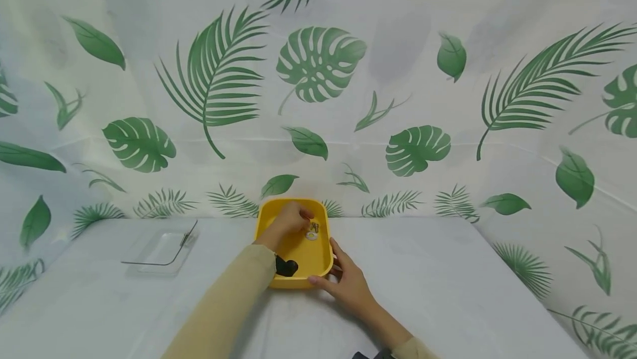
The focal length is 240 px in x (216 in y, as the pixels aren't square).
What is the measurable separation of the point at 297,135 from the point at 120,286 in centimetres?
48.7

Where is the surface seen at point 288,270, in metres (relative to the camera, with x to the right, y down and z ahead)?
(-0.057, 0.192, 0.461)

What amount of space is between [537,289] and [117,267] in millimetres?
885

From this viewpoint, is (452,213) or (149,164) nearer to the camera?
(149,164)

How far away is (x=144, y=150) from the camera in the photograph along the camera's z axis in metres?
0.512

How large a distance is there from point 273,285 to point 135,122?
1.477 feet

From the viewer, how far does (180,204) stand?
24.21 inches

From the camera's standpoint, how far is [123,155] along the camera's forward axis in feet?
1.658

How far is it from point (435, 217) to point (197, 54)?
717mm

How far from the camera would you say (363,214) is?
0.685 metres

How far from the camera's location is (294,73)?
0.429 m

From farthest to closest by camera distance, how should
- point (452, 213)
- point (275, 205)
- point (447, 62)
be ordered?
point (452, 213) → point (275, 205) → point (447, 62)

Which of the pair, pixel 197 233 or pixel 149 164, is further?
pixel 197 233

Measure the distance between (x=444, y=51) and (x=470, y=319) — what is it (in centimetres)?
53.0

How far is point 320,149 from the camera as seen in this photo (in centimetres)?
52.9

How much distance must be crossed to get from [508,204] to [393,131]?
1.161ft

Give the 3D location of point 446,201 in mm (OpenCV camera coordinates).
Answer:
(352, 69, 685)

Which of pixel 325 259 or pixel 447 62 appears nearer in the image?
pixel 447 62

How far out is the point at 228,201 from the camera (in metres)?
0.620

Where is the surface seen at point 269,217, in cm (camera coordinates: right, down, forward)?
(-11.1, 9.5, 54.2)

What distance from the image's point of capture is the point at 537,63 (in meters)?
0.460

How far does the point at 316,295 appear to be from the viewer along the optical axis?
1.550ft

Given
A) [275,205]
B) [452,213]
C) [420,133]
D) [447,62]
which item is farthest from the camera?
[452,213]
